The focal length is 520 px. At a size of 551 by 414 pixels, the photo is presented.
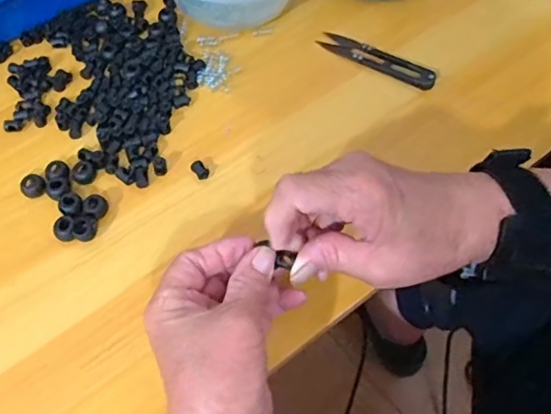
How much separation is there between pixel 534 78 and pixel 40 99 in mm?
411

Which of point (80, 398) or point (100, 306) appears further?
point (100, 306)

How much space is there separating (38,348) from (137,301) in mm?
65

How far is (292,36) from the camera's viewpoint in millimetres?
467

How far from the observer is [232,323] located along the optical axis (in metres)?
0.25

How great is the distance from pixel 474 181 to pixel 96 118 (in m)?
0.27

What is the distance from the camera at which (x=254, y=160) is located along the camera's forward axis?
0.39m

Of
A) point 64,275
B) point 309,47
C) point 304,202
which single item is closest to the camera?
point 304,202

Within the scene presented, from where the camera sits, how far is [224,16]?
1.489ft

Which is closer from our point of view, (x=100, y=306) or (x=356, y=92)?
(x=100, y=306)

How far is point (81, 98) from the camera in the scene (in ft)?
1.31

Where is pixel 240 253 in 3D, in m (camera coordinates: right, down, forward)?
(-0.021, 0.026, 0.298)

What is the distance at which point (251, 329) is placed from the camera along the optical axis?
0.26m

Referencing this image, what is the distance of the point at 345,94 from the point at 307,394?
51.1cm

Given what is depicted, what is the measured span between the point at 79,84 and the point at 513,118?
0.35 meters

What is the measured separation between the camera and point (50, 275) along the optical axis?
324 millimetres

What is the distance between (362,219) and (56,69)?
308 millimetres

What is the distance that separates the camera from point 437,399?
31.56 inches

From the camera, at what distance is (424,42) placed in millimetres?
489

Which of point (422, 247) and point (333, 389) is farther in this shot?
point (333, 389)

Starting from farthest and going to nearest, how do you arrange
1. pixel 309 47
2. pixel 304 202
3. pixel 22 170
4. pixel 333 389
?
1. pixel 333 389
2. pixel 309 47
3. pixel 22 170
4. pixel 304 202

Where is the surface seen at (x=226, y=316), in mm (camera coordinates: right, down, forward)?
(-25, 54, 255)

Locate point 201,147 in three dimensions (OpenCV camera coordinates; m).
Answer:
(-0.058, -0.046, 0.395)
